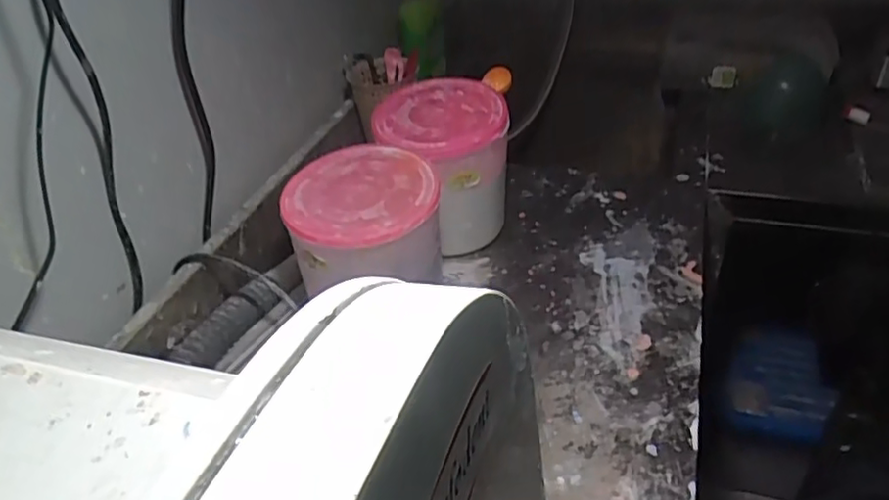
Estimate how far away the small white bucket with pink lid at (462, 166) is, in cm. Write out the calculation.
Edges: (444, 77), (445, 256)
Physical size ≈ 22.4 cm
Size in pixels = sqrt((445 - 444)^2 + (256 - 77)^2) = 179 px
Focal length ≈ 650 px
Depth = focal length * physical size / size in pixels = 650 * 22.4 / 179 = 81.3 cm
